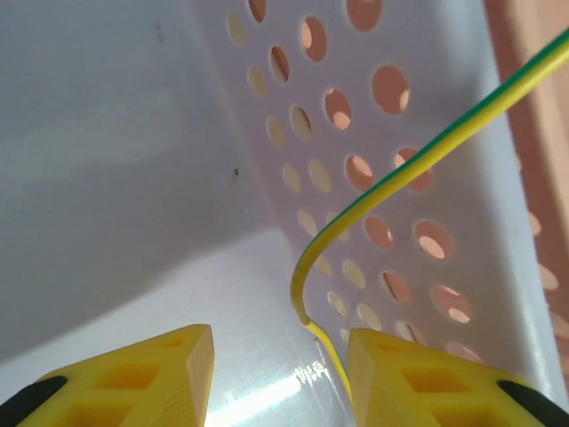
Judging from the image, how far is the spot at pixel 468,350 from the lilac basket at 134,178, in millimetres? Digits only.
100
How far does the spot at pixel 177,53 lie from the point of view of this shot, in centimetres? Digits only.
11.0
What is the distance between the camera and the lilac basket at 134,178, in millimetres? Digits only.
107
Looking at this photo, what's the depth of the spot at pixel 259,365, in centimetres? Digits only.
12.9
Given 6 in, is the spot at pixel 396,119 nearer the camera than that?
yep
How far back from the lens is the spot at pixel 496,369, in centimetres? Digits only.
7.0
